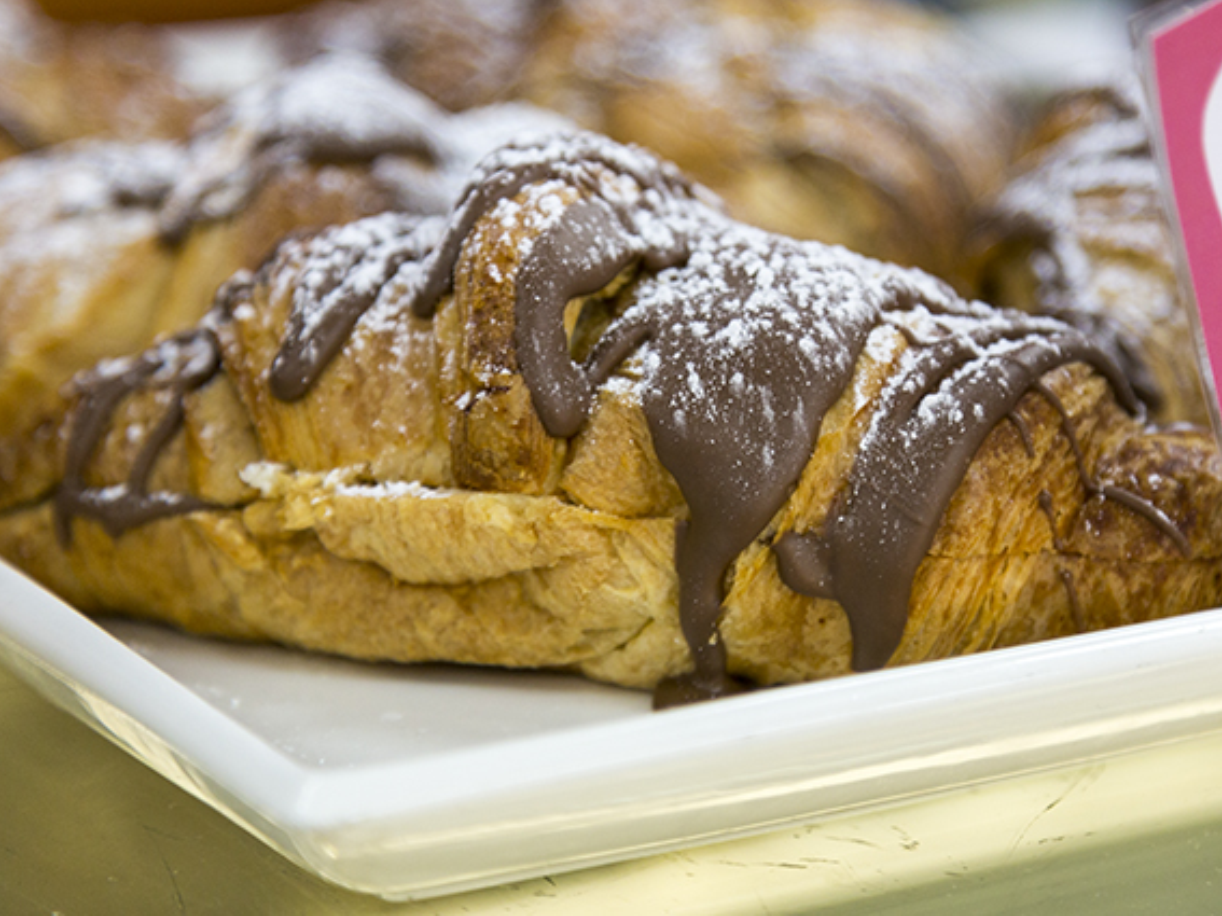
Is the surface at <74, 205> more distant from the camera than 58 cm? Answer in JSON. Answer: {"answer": false}
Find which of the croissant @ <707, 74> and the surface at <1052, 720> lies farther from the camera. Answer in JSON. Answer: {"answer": "croissant @ <707, 74>"}
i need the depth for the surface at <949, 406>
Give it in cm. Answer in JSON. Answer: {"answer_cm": 23.5}
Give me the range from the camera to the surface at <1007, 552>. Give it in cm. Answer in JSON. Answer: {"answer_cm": 23.8}
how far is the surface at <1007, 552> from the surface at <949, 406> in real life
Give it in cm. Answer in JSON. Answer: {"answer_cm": 1.6}
